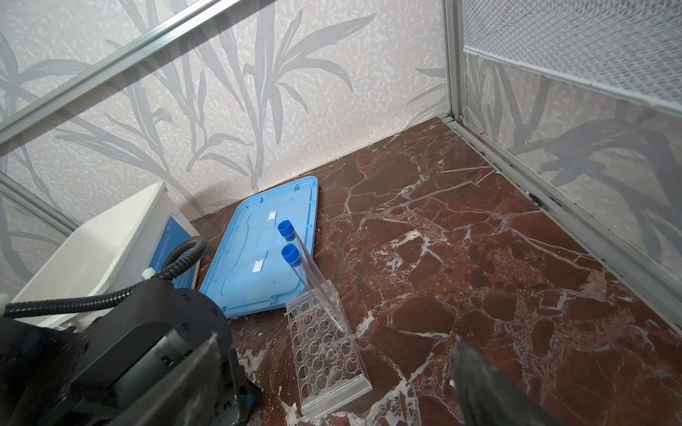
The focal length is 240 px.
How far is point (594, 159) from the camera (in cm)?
32.8
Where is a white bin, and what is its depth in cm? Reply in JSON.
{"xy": [100, 261], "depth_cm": 55.7}
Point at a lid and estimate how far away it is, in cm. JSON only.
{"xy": [252, 283], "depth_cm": 45.8}
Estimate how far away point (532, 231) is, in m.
0.33
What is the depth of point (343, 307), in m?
0.36
